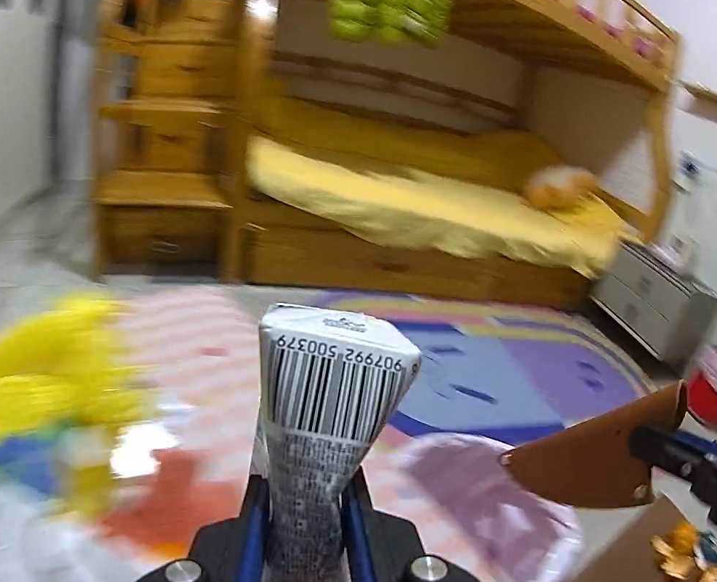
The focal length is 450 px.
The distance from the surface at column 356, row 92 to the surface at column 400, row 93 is 0.29 meters.
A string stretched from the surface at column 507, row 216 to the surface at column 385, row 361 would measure 1.78 meters.
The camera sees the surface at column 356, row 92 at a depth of 2.58 meters.
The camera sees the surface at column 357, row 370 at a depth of 0.09 meters.
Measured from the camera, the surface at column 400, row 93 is 2.65 meters away.
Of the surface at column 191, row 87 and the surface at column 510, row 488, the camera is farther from the surface at column 191, row 87.
